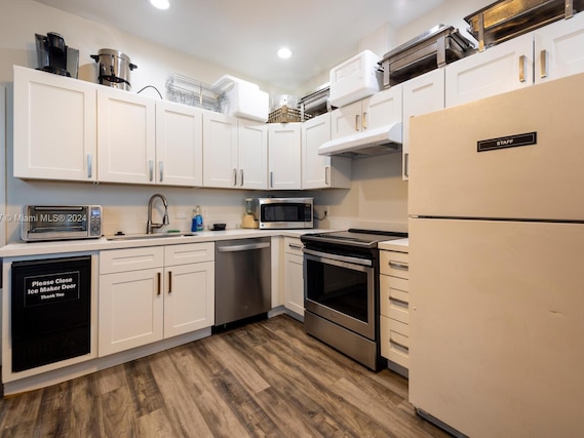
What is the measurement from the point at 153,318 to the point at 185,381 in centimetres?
57

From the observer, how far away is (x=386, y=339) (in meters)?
1.89

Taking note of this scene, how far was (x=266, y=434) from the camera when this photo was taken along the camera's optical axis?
137cm

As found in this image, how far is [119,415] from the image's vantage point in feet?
4.82

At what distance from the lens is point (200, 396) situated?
1.64m

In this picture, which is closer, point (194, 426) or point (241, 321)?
point (194, 426)

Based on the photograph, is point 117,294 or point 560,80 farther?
point 117,294

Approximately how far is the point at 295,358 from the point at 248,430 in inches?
28.6

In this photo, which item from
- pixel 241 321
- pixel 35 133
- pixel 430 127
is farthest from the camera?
pixel 241 321

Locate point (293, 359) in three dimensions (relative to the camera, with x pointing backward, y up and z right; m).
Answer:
(-2.06, -1.11, 0.00)

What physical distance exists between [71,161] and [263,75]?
241cm

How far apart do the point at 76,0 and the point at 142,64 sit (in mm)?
615

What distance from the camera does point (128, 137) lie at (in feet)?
7.39

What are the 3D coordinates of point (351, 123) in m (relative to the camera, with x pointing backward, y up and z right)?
(-2.53, 0.91, 0.56)

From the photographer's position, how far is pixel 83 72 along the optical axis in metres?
2.30

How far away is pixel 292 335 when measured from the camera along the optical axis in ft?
8.03

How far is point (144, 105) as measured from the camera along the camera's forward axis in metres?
2.31

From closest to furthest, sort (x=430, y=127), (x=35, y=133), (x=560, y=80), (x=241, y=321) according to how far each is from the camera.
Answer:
1. (x=560, y=80)
2. (x=430, y=127)
3. (x=35, y=133)
4. (x=241, y=321)

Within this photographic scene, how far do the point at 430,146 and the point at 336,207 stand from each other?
1835mm

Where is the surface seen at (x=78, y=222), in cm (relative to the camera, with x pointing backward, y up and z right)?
(-202, -2, -169)

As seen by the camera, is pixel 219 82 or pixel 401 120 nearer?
pixel 401 120

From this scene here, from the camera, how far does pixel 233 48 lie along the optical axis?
111 inches

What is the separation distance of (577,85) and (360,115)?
1.58m
